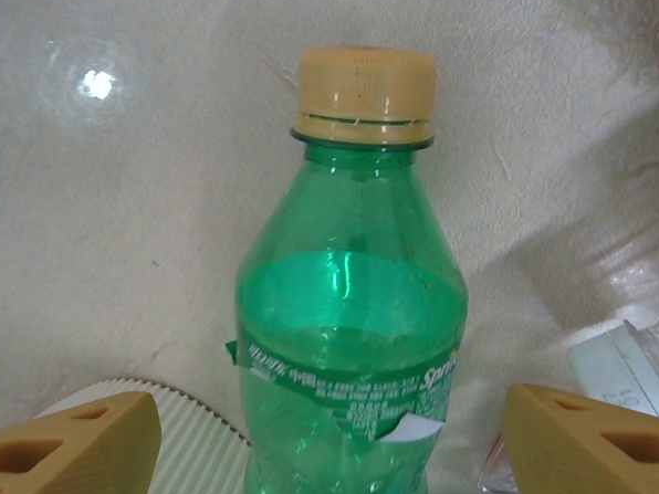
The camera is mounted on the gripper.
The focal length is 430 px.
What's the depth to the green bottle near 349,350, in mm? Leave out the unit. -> 91
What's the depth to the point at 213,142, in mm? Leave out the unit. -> 140
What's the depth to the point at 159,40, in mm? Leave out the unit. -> 130
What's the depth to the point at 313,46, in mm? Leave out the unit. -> 122
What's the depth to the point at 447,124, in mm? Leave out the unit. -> 122
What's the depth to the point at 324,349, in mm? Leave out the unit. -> 91
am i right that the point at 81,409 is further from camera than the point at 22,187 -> No
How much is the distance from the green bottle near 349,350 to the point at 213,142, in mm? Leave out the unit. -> 86
